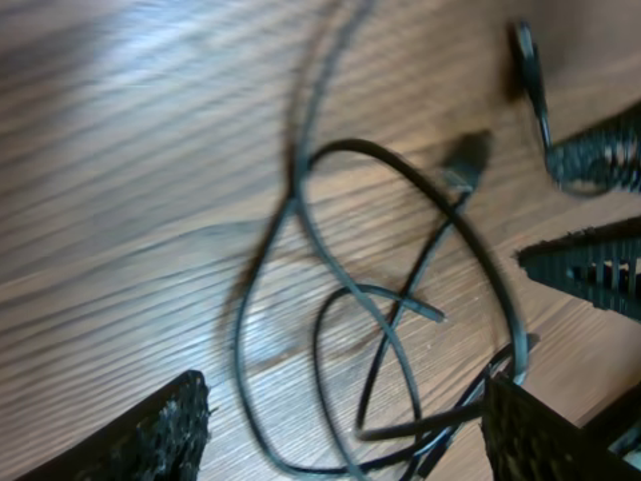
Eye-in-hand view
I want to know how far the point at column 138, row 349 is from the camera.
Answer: Approx. 7.1 in.
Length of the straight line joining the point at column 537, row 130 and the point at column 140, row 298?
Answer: Approx. 8.6 in.
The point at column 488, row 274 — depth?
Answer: Approx. 10.4 in.
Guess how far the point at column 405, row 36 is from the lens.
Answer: Approx. 7.1 in.
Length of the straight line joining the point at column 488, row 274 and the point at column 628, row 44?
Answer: Approx. 6.3 in.
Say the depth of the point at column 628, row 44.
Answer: Approx. 9.7 in.
